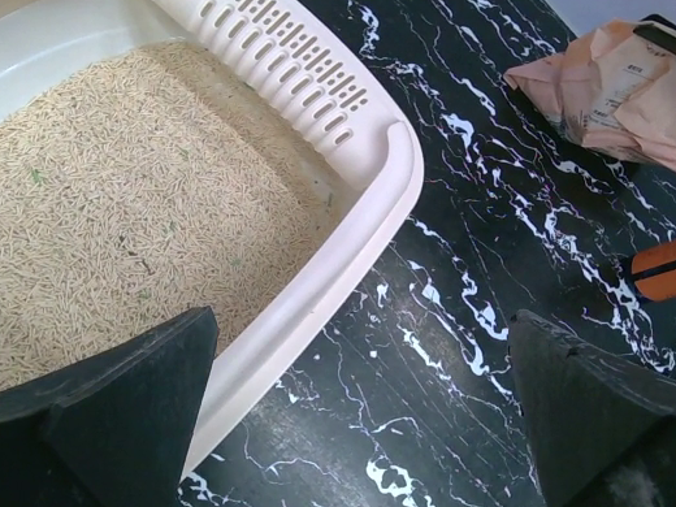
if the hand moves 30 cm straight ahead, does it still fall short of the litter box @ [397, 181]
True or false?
False.
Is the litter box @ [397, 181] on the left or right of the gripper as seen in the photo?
I'd say right.
